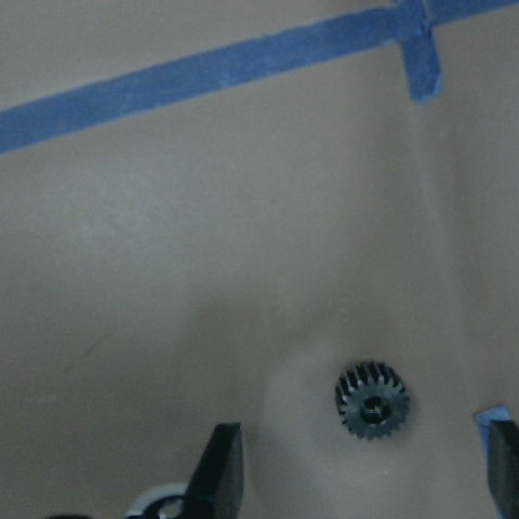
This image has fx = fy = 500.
The straight-line distance between the gripper tips and the small black toothed gear at pixel (372, 400) is 0.5 inches.
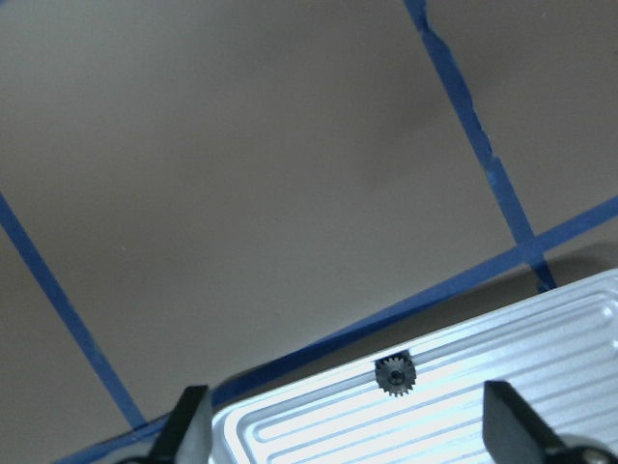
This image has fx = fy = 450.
The straight-line distance between the gripper tips and the tray at pixel (542, 388) is 5.8 inches.
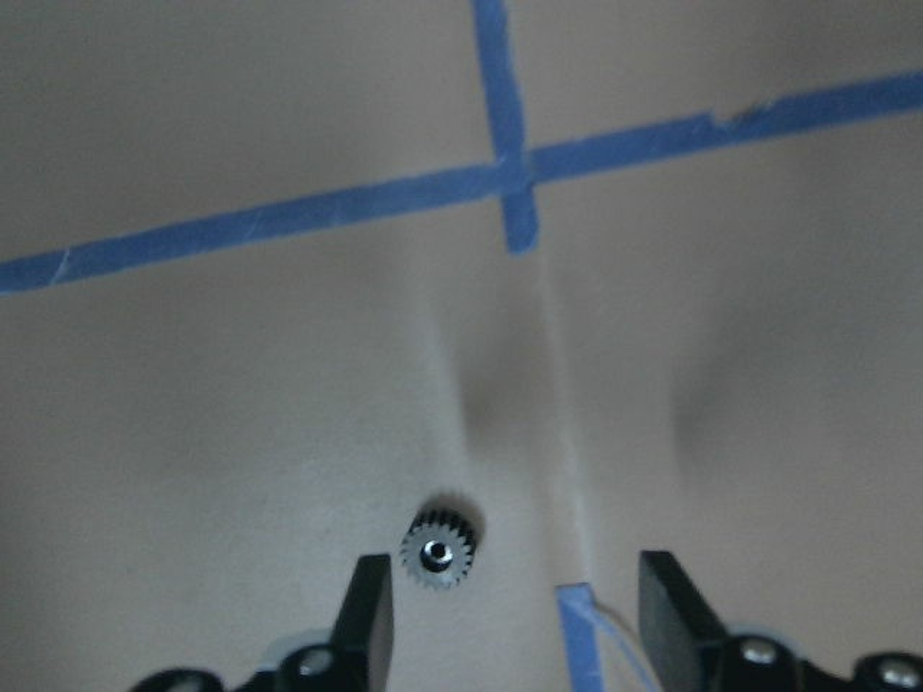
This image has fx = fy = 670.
The straight-line distance between the gripper tips and the gear at pixel (437, 552) is 2.1 inches.
